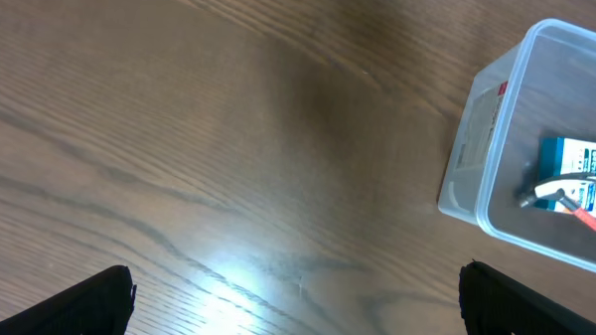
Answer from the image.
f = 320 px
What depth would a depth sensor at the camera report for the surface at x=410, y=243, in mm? About 344 millimeters
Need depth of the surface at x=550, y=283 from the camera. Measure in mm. About 347 millimeters
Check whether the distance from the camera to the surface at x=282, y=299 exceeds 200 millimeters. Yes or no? Yes
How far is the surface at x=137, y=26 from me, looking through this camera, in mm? About 346 millimeters
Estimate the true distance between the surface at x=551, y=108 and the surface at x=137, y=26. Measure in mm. About 468 millimeters
